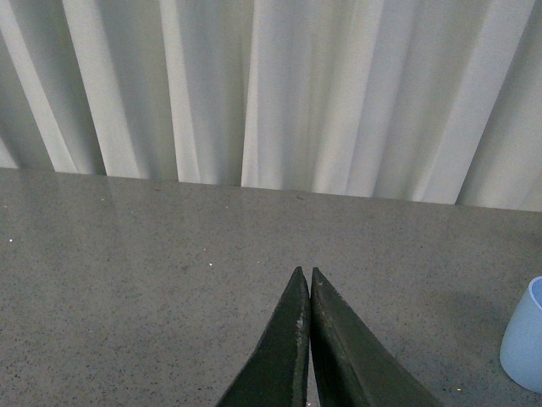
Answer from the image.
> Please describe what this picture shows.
A dark, pointed gripper extends over a speckled grey surface with a light-blue cup-like object at the right edge and pale curtains hanging behind.
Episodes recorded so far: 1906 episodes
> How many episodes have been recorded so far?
1906 episodes
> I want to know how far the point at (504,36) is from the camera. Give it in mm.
about 482 millimetres
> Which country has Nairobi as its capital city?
Kenya
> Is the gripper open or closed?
Closed, or very nearly closed
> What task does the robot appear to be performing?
Possibly approaching an object to handle it
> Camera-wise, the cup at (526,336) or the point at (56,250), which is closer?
the cup at (526,336)
